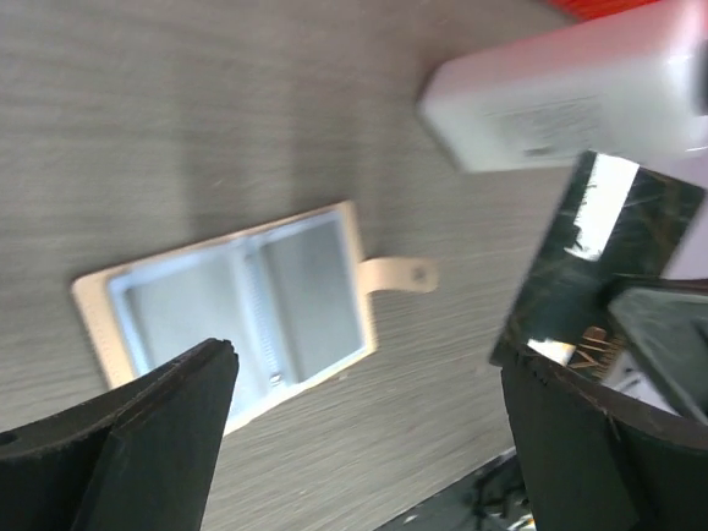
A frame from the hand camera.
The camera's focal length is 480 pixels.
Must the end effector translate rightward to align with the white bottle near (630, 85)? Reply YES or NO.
YES
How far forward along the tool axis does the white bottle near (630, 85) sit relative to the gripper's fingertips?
approx. 5.8 in
